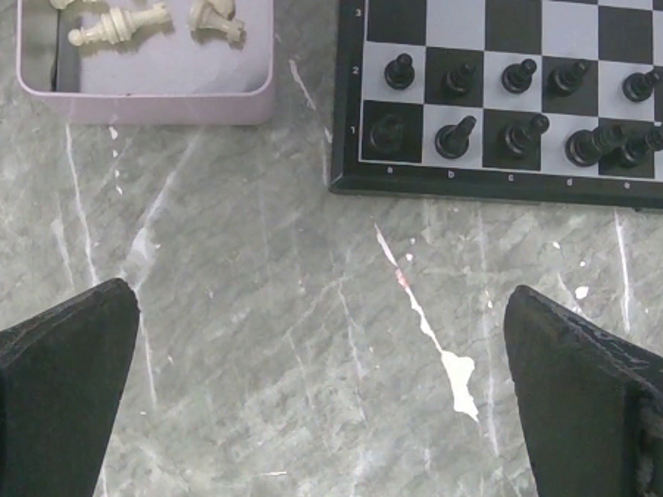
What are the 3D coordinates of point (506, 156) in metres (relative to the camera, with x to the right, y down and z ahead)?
(0.091, -0.048, 0.327)

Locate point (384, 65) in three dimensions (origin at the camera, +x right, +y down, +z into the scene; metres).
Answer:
(0.028, -0.096, 0.327)

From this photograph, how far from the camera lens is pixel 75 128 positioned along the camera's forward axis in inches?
13.00

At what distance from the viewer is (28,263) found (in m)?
0.324

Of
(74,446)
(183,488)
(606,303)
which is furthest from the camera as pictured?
(606,303)

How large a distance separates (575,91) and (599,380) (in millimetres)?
273

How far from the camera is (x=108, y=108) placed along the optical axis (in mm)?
302

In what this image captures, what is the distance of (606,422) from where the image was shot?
0.303 ft

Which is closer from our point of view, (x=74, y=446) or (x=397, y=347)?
(x=74, y=446)

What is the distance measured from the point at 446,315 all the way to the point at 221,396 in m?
0.123

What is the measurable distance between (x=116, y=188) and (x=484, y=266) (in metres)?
0.197

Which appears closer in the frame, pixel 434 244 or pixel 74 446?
pixel 74 446

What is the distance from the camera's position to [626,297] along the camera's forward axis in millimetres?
343

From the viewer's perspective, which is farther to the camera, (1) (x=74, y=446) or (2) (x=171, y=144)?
(2) (x=171, y=144)

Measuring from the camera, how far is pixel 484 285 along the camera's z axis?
338 millimetres

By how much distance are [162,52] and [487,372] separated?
0.242 m

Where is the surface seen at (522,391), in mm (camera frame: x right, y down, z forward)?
(41, 30, 135)

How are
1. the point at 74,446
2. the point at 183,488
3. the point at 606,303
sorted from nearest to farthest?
the point at 74,446
the point at 183,488
the point at 606,303

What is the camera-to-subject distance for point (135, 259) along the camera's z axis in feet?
1.075

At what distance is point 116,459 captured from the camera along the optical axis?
12.61 inches

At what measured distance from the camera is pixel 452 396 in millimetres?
333

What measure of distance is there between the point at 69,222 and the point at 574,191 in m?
0.261

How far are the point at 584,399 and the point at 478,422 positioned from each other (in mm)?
244
